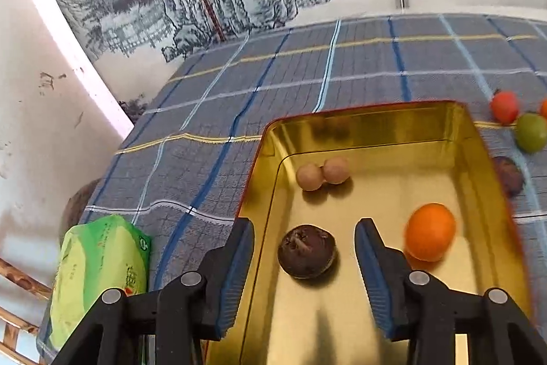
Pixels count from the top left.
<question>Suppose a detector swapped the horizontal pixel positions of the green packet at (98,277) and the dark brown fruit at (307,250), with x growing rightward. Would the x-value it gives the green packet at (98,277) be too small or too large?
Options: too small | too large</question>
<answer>too large</answer>
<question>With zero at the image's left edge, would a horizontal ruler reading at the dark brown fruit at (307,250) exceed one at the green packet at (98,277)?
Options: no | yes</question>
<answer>yes</answer>
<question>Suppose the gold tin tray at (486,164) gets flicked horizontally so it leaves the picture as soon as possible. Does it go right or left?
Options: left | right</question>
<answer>right</answer>
